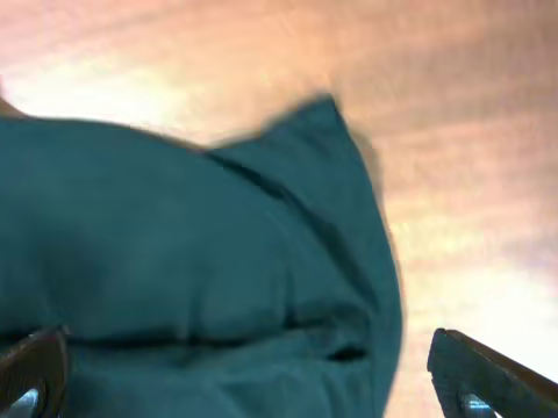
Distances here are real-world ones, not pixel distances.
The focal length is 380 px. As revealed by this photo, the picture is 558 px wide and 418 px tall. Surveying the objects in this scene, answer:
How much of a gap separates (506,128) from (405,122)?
6.6 centimetres

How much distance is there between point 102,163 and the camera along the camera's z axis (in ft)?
1.044

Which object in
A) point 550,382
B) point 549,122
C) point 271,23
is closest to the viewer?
point 550,382

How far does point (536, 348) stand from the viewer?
0.263 metres

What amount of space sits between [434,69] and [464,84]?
23 millimetres

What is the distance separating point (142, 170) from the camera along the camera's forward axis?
311mm

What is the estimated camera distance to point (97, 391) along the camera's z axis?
0.316 meters

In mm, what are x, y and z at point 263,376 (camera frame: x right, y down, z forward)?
(-12, 130, 290)

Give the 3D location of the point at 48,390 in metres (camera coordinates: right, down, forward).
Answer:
(-0.052, 0.041, 0.082)

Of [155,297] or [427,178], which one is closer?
[427,178]

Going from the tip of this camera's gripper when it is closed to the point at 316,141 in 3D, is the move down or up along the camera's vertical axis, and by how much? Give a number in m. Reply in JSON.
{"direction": "up", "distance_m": 0.086}

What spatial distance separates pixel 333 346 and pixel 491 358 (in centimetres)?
21.5

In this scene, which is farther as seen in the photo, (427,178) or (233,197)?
(233,197)

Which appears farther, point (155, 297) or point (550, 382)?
point (155, 297)

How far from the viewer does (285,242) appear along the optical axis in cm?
29.0

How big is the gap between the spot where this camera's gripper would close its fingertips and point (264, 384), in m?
0.221

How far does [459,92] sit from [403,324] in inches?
6.67

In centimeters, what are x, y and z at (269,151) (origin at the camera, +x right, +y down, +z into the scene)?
(-0.8, -4.5, 29.2)

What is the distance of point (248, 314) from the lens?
0.968 feet

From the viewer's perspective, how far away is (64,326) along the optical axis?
1.063 ft

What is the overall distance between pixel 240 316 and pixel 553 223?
9.05 inches

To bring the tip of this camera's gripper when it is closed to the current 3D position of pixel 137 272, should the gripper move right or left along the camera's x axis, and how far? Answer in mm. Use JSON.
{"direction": "left", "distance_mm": 114}

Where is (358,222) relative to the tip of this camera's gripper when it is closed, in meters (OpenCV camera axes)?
(0.064, -0.025, 0.185)

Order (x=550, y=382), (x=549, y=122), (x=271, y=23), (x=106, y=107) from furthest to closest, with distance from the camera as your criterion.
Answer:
(x=106, y=107), (x=271, y=23), (x=549, y=122), (x=550, y=382)

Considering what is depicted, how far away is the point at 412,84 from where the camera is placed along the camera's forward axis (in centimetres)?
27.6

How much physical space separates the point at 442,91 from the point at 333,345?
0.654 ft

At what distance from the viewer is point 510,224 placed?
0.265 m
